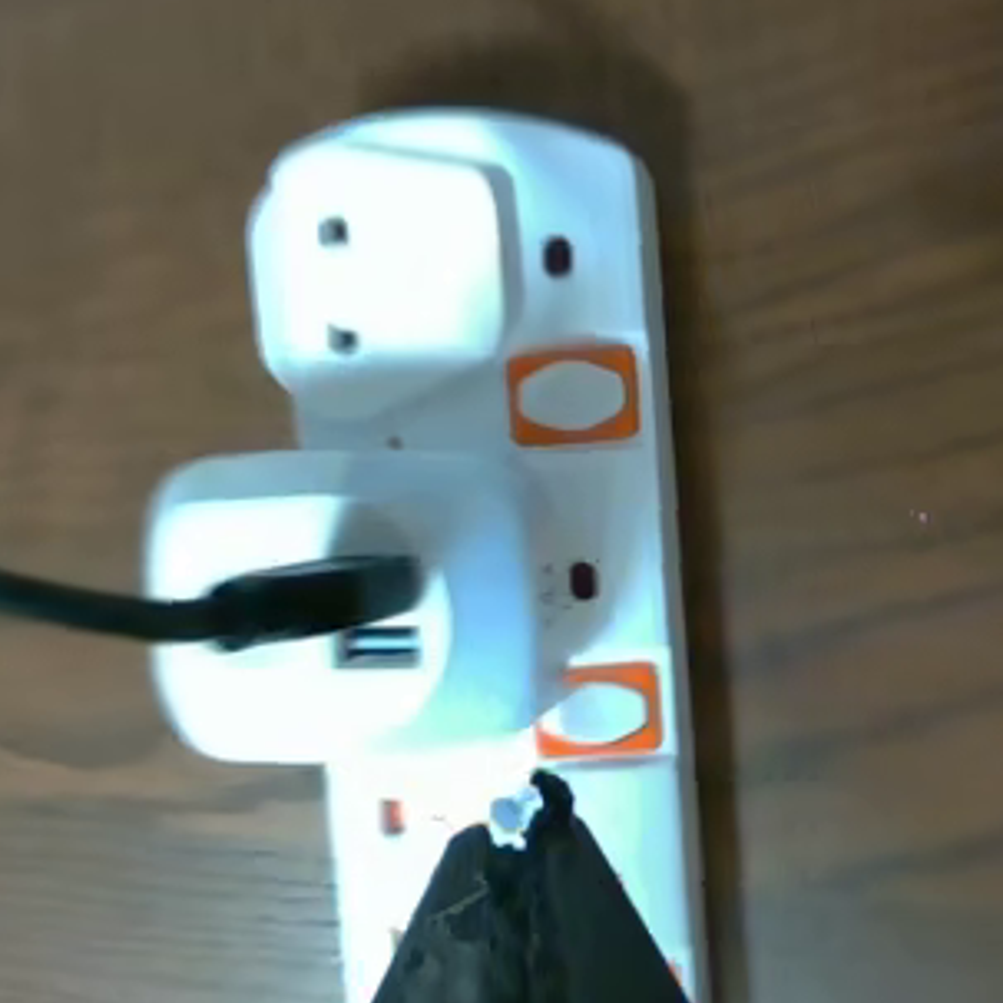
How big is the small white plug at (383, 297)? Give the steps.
True size ≈ 4.5 cm
Opposite edges: (383, 147), (383, 408)
Size in pixels = 408 - 147 = 261 px
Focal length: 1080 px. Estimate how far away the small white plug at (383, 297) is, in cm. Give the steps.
Depth = focal length · true size / size in pixels = 1080 · 4.5 / 261 = 18.6 cm
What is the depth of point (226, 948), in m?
0.24
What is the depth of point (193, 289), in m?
0.23
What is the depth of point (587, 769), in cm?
18.7
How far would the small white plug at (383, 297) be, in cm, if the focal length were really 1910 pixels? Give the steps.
Depth = focal length · true size / size in pixels = 1910 · 4.5 / 261 = 32.9 cm
